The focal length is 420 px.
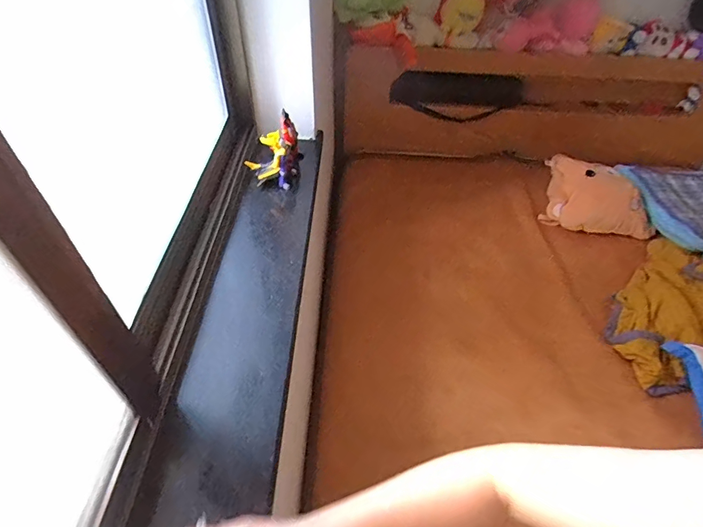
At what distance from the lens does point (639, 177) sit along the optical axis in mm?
1468

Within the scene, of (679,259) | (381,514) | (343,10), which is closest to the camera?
(381,514)

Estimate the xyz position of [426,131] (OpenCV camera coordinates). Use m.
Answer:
(0.319, -0.568, 1.814)

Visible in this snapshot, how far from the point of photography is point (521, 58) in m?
1.48

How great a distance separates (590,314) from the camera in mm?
1212

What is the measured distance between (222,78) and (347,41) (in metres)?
0.77

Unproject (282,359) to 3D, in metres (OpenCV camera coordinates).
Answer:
(-0.106, 0.148, 0.646)

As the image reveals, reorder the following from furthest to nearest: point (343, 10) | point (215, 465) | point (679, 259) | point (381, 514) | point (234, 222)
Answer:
point (343, 10) → point (679, 259) → point (234, 222) → point (215, 465) → point (381, 514)

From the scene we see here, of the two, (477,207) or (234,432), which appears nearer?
(234,432)

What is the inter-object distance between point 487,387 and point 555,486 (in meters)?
0.73

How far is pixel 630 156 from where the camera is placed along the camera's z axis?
210.0 cm

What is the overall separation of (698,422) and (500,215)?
2.544ft

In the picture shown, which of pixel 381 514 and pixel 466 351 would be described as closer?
pixel 381 514

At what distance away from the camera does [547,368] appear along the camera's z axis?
3.653ft

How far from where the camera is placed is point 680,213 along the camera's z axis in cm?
140.8

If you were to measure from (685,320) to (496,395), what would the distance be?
59.7 centimetres

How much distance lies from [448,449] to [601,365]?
48.6 cm

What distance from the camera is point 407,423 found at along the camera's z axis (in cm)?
98.8

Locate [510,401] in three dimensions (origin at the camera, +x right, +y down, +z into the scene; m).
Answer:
(0.396, 0.344, 1.045)

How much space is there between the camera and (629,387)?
1.07m

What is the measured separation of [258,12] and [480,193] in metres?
0.95

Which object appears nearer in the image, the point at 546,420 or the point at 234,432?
the point at 234,432

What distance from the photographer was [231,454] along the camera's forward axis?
55.9cm
